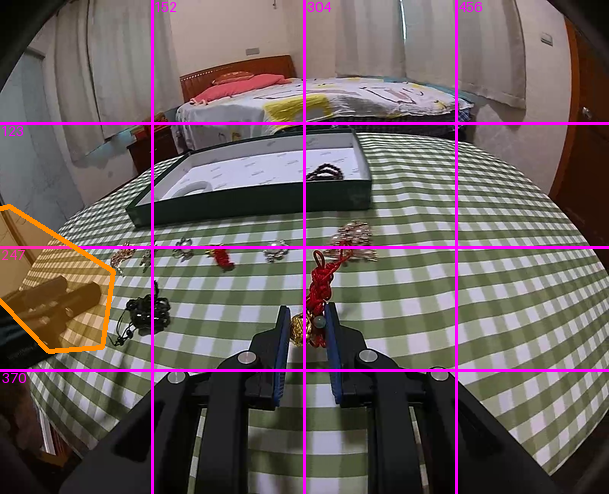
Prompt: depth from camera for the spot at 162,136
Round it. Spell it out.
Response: One hundred sixty-four centimetres.

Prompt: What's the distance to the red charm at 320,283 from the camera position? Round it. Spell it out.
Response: Thirteen centimetres.

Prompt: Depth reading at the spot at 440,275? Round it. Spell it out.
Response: Seventeen centimetres.

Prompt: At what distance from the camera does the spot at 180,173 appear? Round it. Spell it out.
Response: Thirty-eight centimetres.

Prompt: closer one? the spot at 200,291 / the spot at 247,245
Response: The spot at 200,291.

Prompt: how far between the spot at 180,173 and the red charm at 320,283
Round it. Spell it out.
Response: Forty centimetres.

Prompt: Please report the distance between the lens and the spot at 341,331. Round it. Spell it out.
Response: Ten centimetres.

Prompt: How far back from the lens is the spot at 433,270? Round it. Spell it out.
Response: Seventeen centimetres.

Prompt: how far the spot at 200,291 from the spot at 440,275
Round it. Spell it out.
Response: Twenty centimetres.

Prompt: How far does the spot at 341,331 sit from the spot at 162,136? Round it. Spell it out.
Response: Two hundred thirty-five centimetres.

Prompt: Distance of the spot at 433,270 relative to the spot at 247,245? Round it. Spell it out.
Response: Seventeen centimetres.

